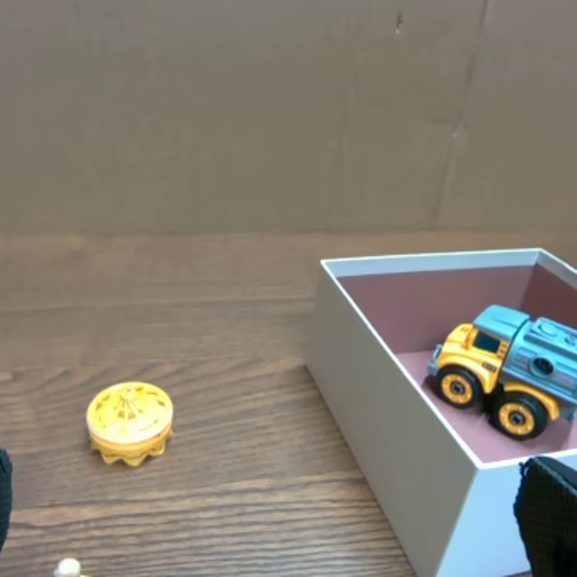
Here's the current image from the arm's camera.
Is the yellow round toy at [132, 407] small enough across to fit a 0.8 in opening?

no

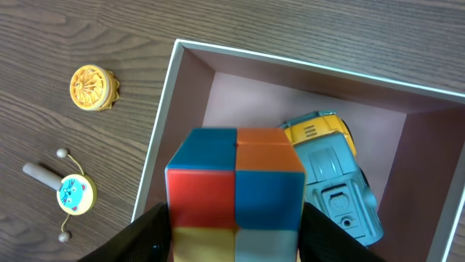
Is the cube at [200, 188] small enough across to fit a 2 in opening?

yes

